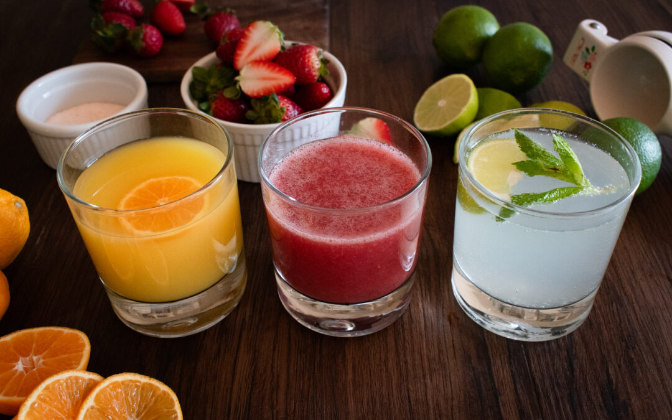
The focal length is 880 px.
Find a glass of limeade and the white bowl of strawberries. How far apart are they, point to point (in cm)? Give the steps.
Glass of limeade: at (543, 233), depth ≈ 40.4 cm
White bowl of strawberries: at (261, 86), depth ≈ 53.2 cm
Difference in the image plane ≈ 16.5 cm
Depth difference = 53.2 − 40.4 = 12.8 cm
Distance = √(difference in the image plane² + depth difference²) = √(16.5² + 12.8²) = 20.9 cm
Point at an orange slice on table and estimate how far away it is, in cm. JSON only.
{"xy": [130, 400], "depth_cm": 40.1}
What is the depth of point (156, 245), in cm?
41.0
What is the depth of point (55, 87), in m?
0.591
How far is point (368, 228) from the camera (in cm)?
40.4
